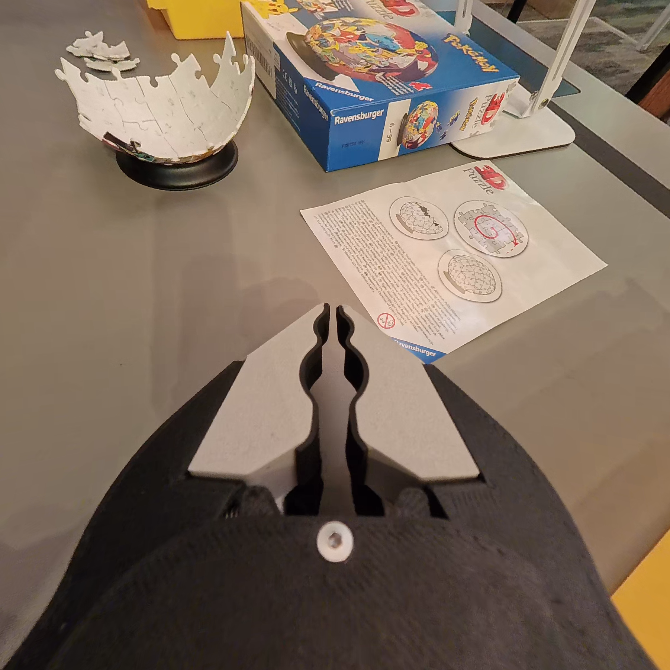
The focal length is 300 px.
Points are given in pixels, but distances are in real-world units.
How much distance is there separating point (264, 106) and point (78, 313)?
0.842 ft

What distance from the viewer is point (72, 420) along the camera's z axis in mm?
146

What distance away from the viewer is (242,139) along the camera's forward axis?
26.6cm

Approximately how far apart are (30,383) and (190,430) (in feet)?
0.470

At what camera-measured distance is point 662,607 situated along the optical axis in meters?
0.141

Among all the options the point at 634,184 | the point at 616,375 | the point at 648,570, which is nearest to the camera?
the point at 648,570

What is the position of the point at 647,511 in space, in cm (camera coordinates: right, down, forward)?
(16.8, 9.5, 16.2)

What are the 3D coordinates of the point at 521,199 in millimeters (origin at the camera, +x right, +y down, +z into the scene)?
(171, -124, 278)

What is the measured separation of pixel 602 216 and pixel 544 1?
417.2 centimetres

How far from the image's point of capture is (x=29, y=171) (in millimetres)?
216

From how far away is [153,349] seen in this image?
0.168 m

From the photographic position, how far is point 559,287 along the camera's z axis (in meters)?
0.232

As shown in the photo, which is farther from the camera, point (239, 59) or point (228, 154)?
point (239, 59)

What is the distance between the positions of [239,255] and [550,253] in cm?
24.8

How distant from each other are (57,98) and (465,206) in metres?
0.365

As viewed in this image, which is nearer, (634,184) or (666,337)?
(666,337)

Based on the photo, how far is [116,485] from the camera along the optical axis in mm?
61

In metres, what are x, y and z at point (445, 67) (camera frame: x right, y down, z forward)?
(0.096, -0.235, 0.265)

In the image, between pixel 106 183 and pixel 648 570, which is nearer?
pixel 648 570

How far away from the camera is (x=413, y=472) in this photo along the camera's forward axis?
0.064 metres

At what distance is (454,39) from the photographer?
293 millimetres

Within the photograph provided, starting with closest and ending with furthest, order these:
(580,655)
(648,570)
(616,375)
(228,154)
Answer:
(580,655)
(648,570)
(616,375)
(228,154)

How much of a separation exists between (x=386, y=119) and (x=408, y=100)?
2.1cm
